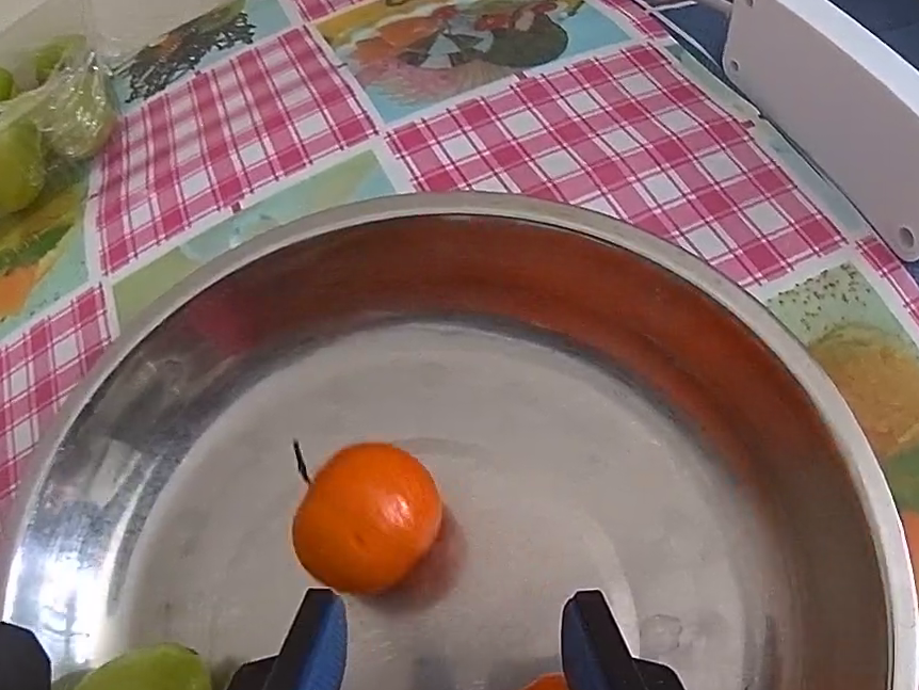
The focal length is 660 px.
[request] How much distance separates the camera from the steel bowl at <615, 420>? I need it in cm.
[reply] It's about 17.3 centimetres away.
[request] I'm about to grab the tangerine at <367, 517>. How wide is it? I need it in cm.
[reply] Probably around 3.8 centimetres.
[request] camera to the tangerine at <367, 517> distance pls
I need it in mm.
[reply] 153 millimetres, roughly.
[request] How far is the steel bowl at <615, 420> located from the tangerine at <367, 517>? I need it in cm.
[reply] The distance is about 7.1 centimetres.
